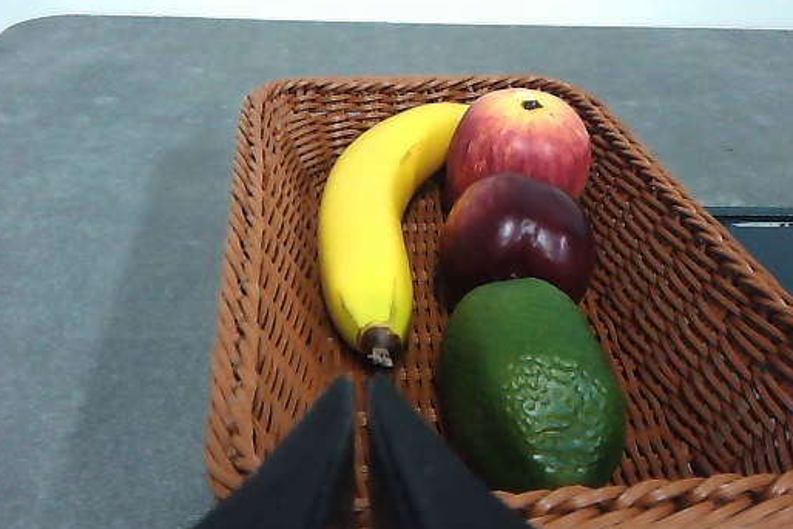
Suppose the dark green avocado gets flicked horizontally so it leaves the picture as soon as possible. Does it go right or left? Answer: right
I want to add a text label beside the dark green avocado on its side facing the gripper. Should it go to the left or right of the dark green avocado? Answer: left
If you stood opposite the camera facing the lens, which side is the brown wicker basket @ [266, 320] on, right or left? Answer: right
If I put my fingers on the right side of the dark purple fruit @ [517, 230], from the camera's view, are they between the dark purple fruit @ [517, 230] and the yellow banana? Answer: no
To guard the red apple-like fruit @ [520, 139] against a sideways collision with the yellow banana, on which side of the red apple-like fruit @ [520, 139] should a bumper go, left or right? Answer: left
